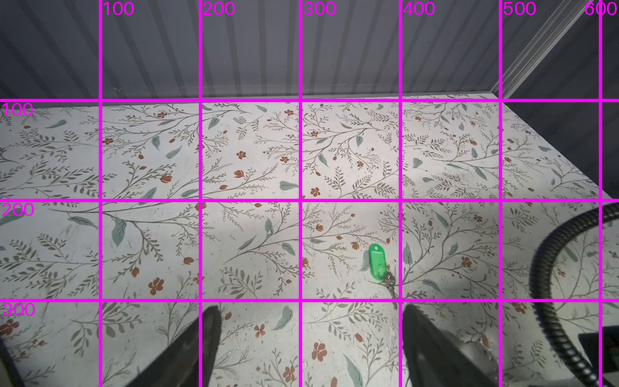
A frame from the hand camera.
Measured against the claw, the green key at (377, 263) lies right.
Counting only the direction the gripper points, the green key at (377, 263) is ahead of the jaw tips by 16.4 centimeters.
